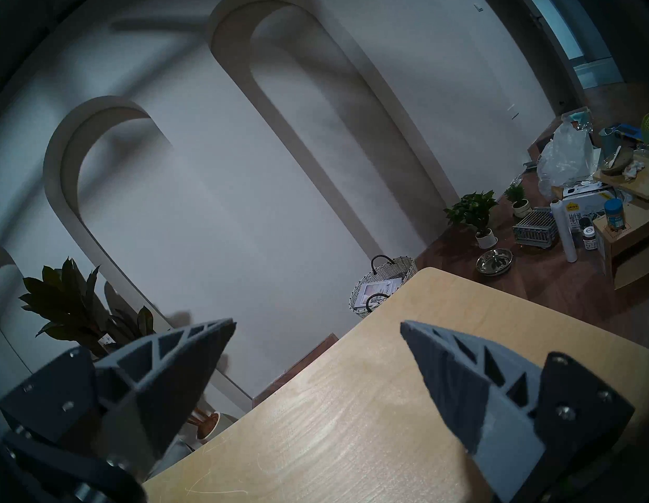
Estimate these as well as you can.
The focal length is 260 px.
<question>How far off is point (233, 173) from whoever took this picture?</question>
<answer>Depth: 1.40 meters.</answer>
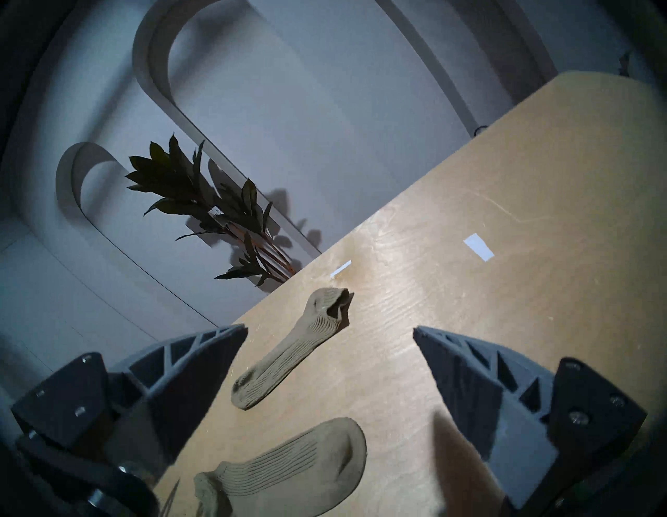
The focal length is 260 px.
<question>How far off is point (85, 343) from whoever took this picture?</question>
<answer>Depth: 1.63 meters.</answer>
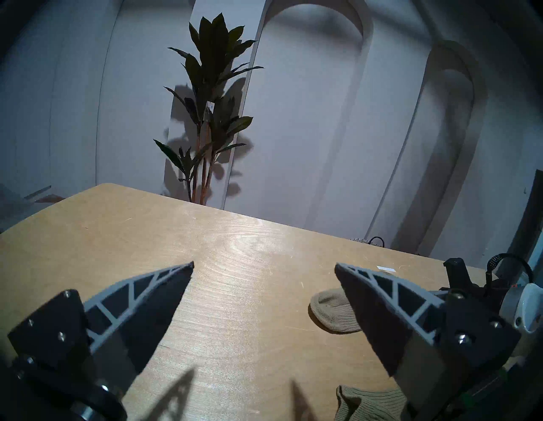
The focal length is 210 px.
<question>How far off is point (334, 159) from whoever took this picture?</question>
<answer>Depth: 1.62 meters.</answer>
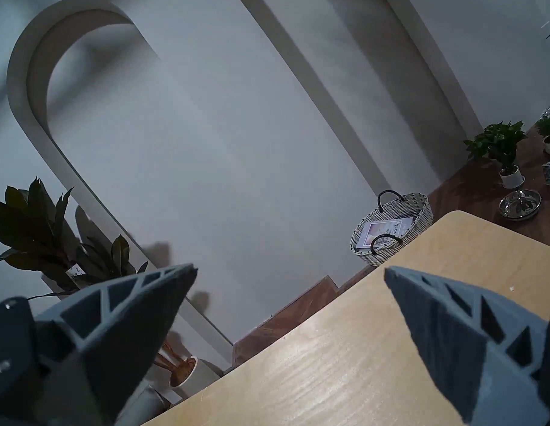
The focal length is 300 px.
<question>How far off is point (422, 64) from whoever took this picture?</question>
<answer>Depth: 1.65 meters.</answer>
